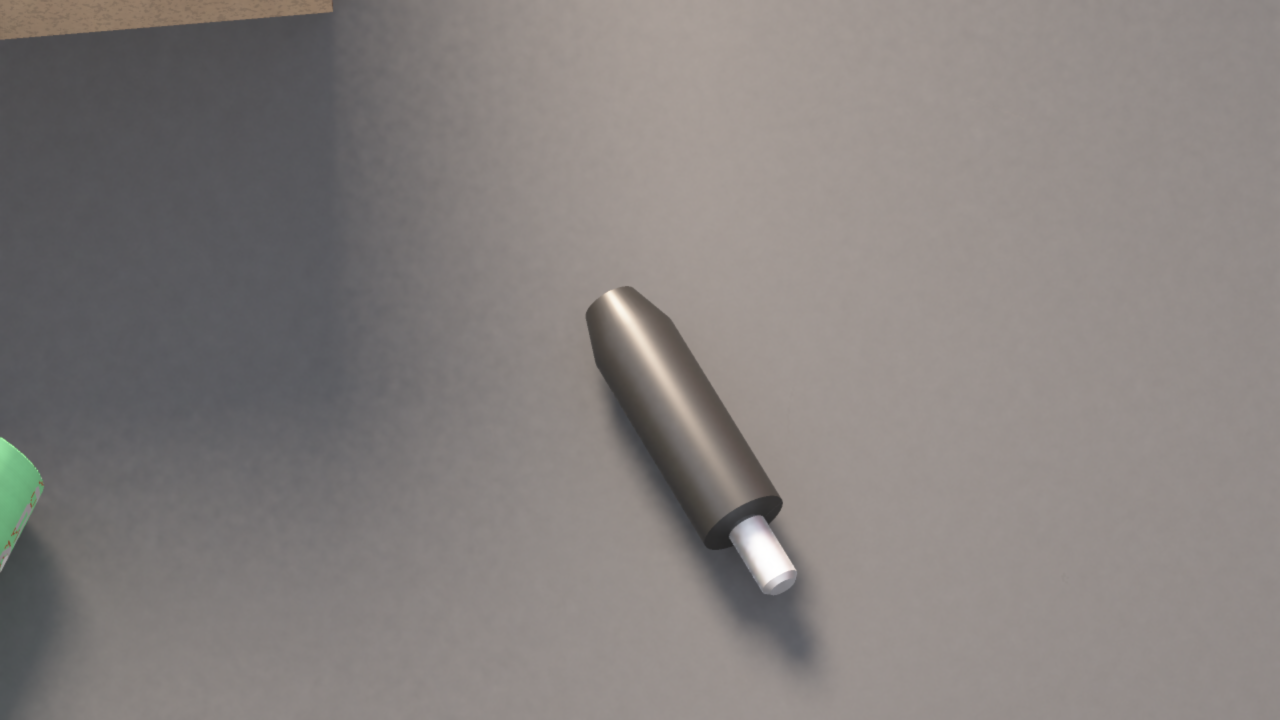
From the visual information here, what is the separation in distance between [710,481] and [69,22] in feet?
0.41

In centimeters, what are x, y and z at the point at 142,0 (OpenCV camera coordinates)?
(-7.3, -5.3, 66.2)

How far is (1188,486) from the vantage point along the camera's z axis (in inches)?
24.79

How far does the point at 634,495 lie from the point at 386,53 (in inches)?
3.18

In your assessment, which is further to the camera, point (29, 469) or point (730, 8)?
point (730, 8)

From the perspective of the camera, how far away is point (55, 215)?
0.66 m

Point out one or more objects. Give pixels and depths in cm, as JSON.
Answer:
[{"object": "plug", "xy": [688, 433], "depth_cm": 62.3}]

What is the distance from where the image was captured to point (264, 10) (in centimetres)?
66.7

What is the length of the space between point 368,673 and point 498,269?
0.06 metres

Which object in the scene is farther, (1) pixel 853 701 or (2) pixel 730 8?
(2) pixel 730 8

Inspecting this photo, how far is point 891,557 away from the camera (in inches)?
24.67

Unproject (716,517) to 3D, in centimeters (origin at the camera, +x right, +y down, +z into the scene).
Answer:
(1.0, 2.2, 61.8)

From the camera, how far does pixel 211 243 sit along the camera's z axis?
2.140 ft

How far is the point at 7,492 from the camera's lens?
2.018 ft

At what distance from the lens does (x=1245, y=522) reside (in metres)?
0.63

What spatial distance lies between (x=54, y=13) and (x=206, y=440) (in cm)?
7.1

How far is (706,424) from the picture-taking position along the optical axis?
2.045ft
